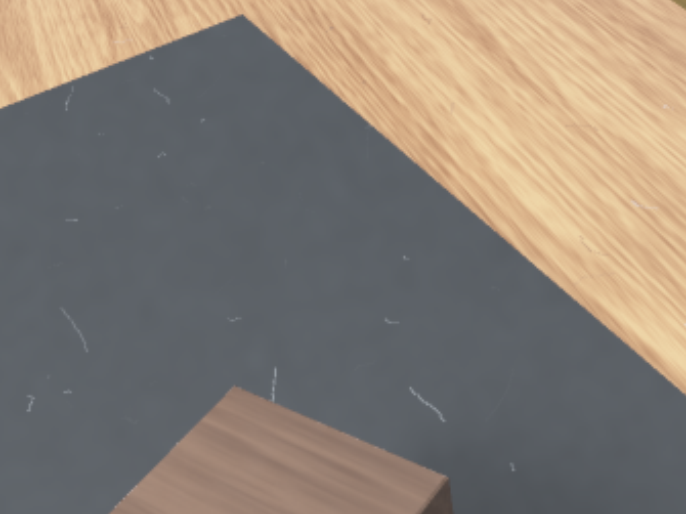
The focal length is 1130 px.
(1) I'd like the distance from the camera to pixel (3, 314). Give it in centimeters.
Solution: About 33.1 centimeters
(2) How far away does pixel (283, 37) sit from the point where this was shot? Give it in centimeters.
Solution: About 44.7 centimeters
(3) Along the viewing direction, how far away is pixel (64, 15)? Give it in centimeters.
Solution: About 49.9 centimeters
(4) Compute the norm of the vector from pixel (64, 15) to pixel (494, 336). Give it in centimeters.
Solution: About 29.2 centimeters
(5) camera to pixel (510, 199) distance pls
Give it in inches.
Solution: About 13.4 inches
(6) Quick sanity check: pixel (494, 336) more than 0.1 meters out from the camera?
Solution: Yes
